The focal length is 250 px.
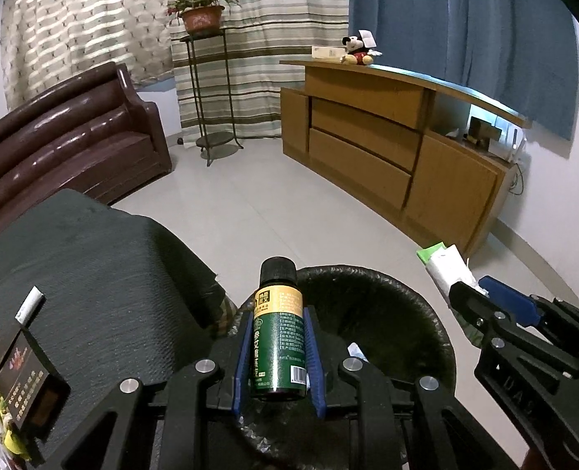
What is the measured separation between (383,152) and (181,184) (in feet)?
3.772

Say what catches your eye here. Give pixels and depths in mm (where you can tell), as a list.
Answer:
- white scrap [29, 306]
- dark box [24, 374]
- small green bottle [279, 349]: 89 mm
- brown sofa [60, 143]
- dark-clothed table [80, 266]: 169 mm
- black-lined trash bin [419, 308]: 249 mm

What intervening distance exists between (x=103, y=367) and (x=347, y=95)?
3.662 ft

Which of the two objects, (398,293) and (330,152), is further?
(330,152)

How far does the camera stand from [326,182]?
137.6 cm

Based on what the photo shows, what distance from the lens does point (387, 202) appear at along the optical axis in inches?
41.62

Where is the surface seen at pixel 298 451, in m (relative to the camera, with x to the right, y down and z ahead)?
(0.010, 0.184, 0.157)

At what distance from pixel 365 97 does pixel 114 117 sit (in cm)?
167.5

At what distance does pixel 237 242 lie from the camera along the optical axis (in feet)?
3.426

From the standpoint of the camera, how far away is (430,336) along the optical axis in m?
0.227

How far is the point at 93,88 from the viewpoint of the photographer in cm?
122.8

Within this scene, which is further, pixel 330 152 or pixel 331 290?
pixel 330 152

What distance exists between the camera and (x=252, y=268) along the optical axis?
3.060ft

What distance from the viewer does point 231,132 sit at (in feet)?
5.743

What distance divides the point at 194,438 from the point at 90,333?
140 mm

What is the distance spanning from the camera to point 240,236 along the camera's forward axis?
1.069 metres

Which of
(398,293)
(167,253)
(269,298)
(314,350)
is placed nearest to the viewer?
(314,350)

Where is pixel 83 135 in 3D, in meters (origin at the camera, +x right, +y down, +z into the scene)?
(-1.426, -0.744, 1.238)
